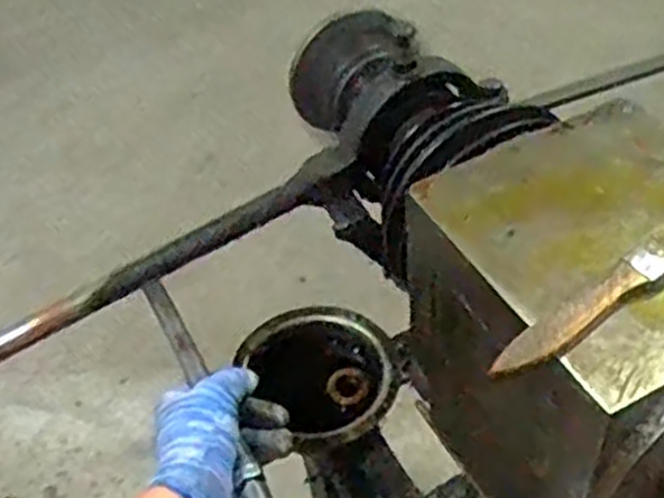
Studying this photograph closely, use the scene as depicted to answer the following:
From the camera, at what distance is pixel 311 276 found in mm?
1865

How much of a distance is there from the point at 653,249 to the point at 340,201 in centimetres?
24.2

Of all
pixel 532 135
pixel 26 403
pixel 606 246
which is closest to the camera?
pixel 606 246

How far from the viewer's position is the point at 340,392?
707 mm

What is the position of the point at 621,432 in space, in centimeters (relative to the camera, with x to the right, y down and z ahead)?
(13.0, 8.2, 37.3)

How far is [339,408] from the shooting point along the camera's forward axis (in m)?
0.701

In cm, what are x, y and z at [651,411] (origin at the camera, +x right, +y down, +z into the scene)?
(14.2, 7.2, 36.9)

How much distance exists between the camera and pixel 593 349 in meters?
0.379

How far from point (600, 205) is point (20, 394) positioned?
1.345 meters

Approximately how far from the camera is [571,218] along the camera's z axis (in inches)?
17.31

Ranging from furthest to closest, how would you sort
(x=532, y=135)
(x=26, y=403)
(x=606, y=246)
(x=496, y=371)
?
(x=26, y=403), (x=532, y=135), (x=606, y=246), (x=496, y=371)

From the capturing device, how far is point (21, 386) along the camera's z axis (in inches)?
61.21

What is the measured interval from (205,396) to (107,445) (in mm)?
1197

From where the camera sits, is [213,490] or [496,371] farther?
[213,490]

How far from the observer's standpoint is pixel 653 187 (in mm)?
454

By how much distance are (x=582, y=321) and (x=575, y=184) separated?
10.0cm

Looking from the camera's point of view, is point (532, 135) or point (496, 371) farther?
point (532, 135)

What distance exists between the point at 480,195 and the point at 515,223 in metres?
0.029

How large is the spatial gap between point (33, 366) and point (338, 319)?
1.004 m

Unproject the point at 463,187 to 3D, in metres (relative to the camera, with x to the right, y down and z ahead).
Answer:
(0.073, -0.034, 0.465)

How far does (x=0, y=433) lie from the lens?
154.5cm

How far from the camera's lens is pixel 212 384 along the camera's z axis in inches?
21.55

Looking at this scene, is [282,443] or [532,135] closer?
[532,135]
